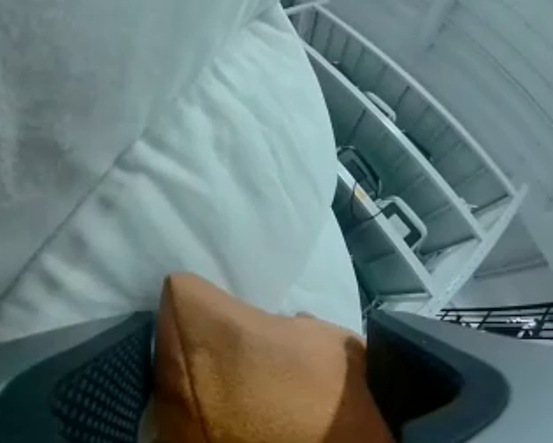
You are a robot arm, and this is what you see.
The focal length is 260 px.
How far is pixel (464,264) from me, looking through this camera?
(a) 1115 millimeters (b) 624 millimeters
a
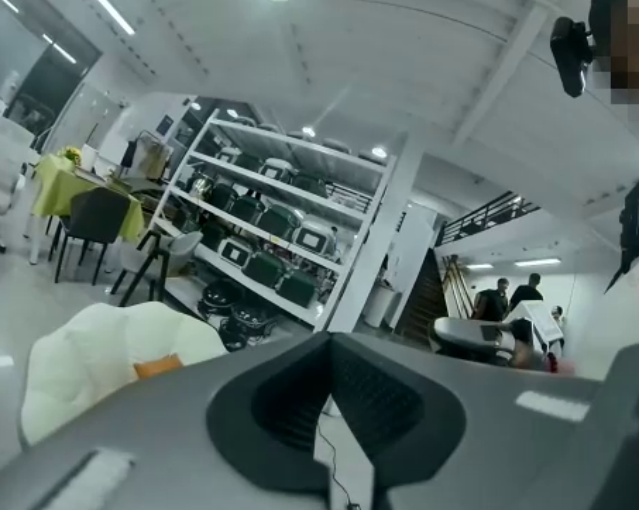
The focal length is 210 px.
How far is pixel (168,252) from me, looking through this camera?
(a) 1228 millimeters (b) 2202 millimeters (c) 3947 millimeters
a
